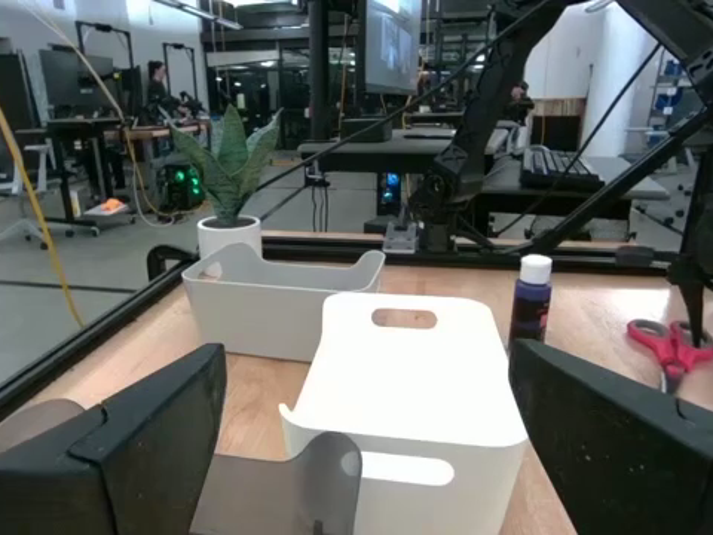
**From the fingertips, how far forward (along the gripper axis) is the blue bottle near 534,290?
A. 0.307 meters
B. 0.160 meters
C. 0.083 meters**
A

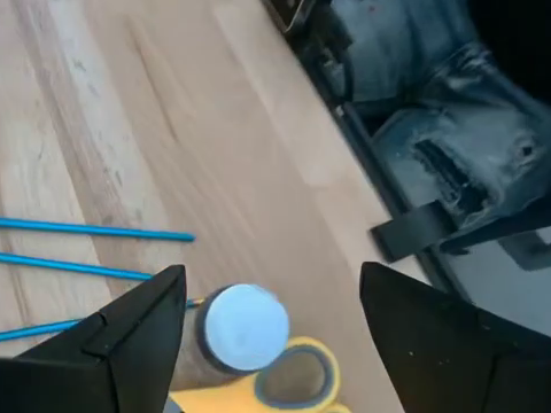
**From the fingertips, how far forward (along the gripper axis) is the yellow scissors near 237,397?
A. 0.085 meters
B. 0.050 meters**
B

